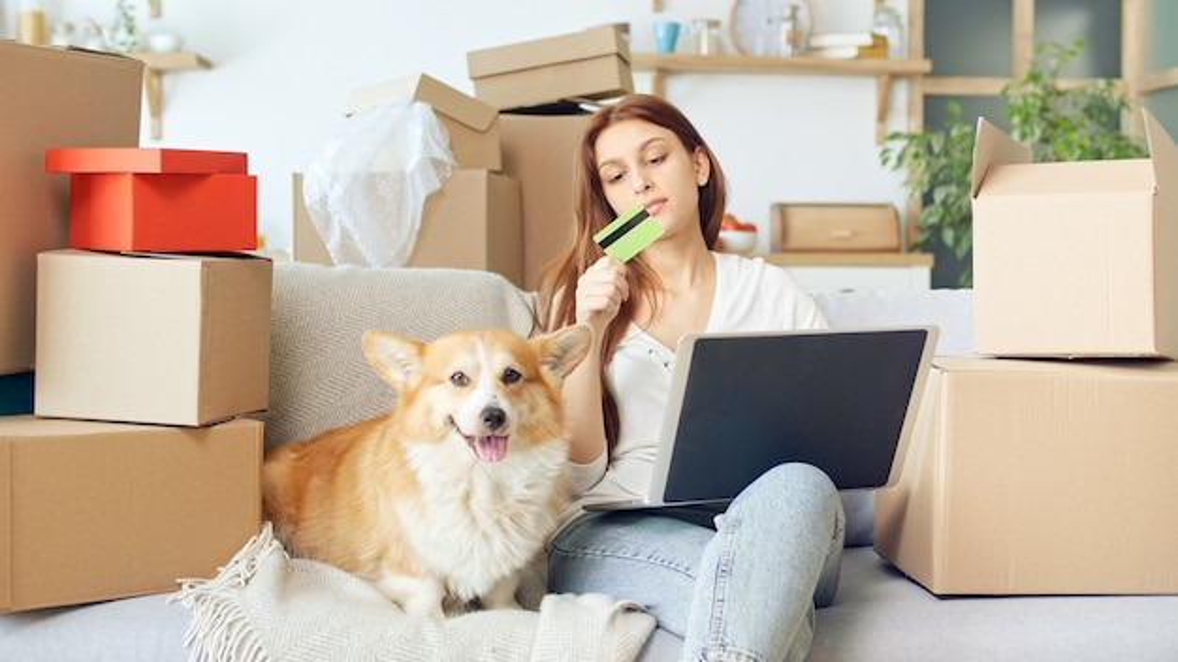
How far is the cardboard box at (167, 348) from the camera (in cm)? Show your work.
Edges: (35, 338), (270, 338)
Real span ≈ 30.7 cm
Span in pixels = 270 - 35 = 235 px
Focal length ≈ 1280 px
Distance from the camera = focal length · real span / span in pixels = 1280 · 30.7 / 235 = 167.2 cm
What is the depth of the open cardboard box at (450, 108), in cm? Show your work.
Edges: (351, 93), (502, 165)
Real span ≈ 39.9 cm
Span in pixels = √((502 - 351)² + (165 - 93)²) = 167 px
Distance from the camera = focal length · real span / span in pixels = 1280 · 39.9 / 167 = 305.8 cm
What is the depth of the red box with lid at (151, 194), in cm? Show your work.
Edges: (44, 167), (248, 167)
Real span ≈ 27.3 cm
Span in pixels = 248 - 44 = 204 px
Distance from the camera = focal length · real span / span in pixels = 1280 · 27.3 / 204 = 171.3 cm
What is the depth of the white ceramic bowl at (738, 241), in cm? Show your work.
Edges: (719, 237), (757, 238)
Real span ≈ 14.1 cm
Span in pixels = √((757 - 719)² + (238 - 237)²) = 38 px
Distance from the camera = focal length · real span / span in pixels = 1280 · 14.1 / 38 = 474.9 cm
